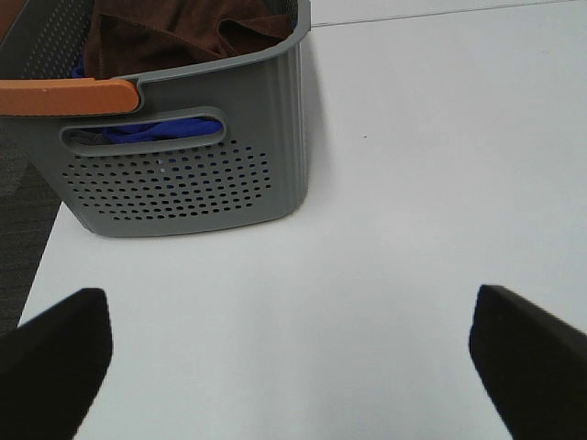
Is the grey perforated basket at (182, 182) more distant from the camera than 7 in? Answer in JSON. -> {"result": true}
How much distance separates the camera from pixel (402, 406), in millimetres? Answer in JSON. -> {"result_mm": 331}
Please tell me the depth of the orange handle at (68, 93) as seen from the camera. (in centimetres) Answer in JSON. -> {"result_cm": 29.5}
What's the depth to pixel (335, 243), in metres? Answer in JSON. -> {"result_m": 0.428}
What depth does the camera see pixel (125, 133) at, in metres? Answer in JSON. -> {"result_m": 0.347}
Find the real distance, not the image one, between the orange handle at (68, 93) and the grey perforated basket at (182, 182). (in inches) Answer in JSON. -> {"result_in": 4.5}
